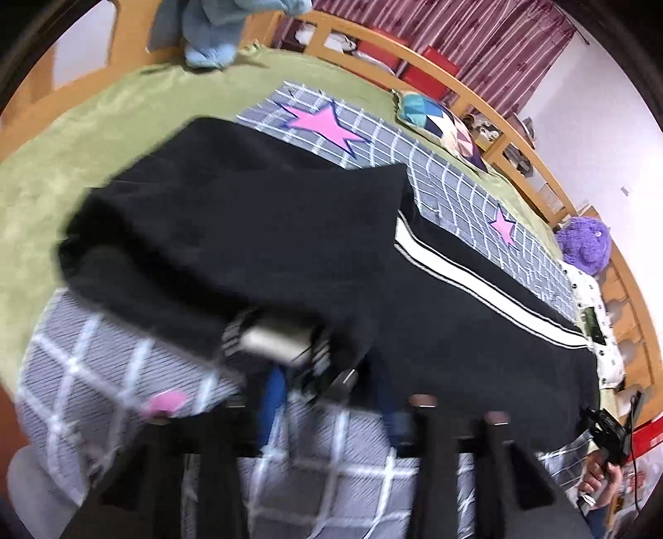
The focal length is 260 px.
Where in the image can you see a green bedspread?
(62,165)

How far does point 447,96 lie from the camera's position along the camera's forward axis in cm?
150.8

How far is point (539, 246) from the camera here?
540mm

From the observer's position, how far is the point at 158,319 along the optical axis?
4.99 inches

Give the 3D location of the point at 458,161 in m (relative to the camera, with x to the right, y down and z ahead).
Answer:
(0.432, -0.420, 0.685)

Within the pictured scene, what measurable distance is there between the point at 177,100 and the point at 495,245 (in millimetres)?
617

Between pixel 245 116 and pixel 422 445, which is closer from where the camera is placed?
pixel 422 445

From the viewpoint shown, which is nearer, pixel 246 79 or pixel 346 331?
pixel 346 331

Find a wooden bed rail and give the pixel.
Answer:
[497, 111]

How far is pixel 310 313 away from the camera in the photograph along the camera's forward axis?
120 mm

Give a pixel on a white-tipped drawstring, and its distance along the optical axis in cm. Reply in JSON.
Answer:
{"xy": [273, 339], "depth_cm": 12.1}

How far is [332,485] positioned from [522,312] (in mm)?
346

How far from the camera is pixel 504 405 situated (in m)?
0.202

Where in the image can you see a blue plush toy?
[211, 29]

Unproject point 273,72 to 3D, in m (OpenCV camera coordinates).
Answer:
(-0.148, -0.585, 0.495)

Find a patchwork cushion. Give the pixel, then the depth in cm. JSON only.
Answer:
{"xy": [439, 124], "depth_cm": 61.3}

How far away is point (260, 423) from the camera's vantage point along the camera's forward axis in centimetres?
7.0

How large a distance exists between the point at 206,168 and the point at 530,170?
8.370ft

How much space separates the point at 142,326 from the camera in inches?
4.74

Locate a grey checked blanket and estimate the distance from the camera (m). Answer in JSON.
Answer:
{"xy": [124, 373], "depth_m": 0.103}

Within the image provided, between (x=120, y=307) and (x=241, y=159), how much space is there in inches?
6.35

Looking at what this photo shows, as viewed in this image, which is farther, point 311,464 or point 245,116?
point 245,116

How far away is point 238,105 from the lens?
0.315 m
